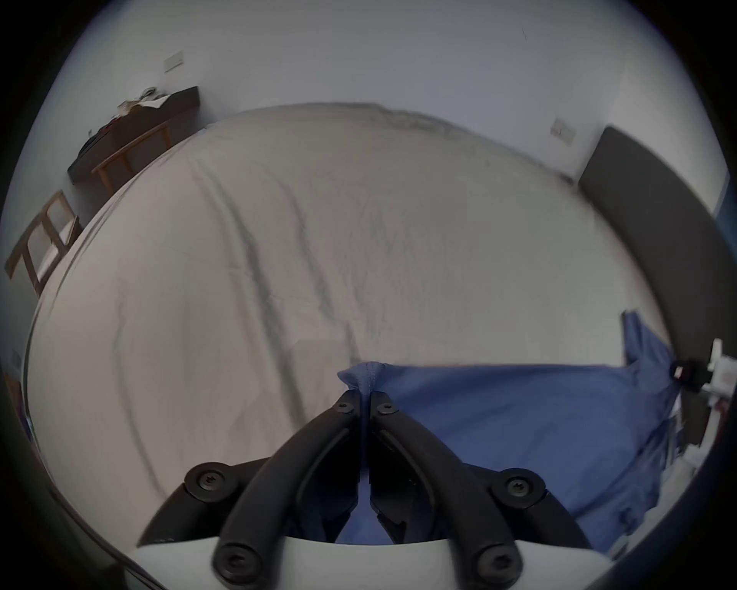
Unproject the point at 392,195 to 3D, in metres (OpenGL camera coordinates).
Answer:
(0.036, 0.154, -0.312)

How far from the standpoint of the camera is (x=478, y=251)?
0.267m

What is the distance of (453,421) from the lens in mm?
150

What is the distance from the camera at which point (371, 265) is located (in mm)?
224

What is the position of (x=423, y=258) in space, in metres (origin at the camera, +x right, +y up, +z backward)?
(0.063, 0.043, -0.242)

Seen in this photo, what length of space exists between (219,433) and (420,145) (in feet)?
2.283

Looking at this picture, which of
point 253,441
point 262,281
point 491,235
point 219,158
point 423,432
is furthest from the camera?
point 219,158

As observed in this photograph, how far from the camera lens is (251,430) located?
0.125 meters

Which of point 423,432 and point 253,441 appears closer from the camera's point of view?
point 423,432

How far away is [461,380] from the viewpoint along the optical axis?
0.167 meters

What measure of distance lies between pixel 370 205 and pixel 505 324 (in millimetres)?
228

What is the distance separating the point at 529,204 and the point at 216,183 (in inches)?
26.76

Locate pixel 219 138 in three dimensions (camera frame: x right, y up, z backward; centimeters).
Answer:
(-47.2, 49.9, -46.4)

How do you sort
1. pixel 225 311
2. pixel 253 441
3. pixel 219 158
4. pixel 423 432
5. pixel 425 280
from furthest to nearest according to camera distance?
pixel 219 158, pixel 425 280, pixel 225 311, pixel 253 441, pixel 423 432

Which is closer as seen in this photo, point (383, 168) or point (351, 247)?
point (351, 247)

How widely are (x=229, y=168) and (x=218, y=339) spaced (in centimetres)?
36.8

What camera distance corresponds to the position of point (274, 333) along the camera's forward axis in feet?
0.557

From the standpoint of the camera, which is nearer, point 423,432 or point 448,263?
point 423,432

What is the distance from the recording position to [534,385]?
0.557 feet

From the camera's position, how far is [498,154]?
2.174 ft

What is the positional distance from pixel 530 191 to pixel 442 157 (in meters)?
0.296

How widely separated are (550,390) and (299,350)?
0.841 ft

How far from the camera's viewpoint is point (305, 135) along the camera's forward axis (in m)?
0.463
